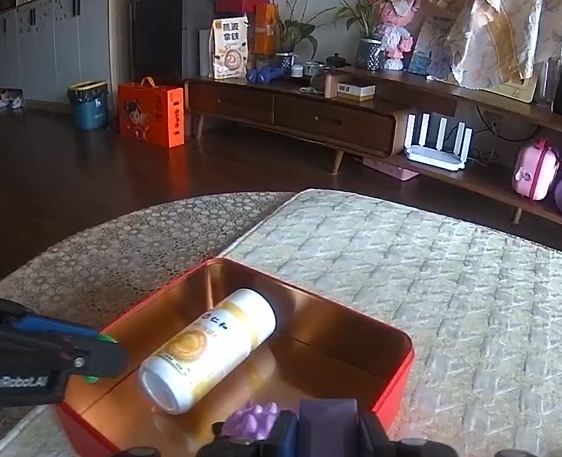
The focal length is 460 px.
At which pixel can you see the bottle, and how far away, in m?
[210,350], 0.296 m

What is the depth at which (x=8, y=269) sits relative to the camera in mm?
1384

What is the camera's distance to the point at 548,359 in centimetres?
35.4

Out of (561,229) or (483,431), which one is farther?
(561,229)

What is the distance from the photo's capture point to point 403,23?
179.5 cm

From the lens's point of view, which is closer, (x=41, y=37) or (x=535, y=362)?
(x=535, y=362)

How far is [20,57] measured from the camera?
134.53 inches

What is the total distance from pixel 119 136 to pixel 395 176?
156.8 centimetres

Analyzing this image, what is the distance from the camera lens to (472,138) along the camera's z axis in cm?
179.6

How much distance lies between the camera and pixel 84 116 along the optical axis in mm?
2666

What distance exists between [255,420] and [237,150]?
2.080m

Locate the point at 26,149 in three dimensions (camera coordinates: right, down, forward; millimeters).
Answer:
(-1572, -552, 2523)

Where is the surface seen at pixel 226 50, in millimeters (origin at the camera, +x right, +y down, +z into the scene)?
(-285, -893, 2176)

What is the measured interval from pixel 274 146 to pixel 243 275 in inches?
77.58

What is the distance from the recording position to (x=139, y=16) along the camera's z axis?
2.347 m

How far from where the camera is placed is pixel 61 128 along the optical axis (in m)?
2.839

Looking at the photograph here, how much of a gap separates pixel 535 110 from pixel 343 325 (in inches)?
61.00

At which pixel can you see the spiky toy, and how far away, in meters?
[253,422], 0.237 meters

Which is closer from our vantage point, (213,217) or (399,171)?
(213,217)

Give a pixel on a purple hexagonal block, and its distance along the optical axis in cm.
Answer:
(328,443), 11.4 cm
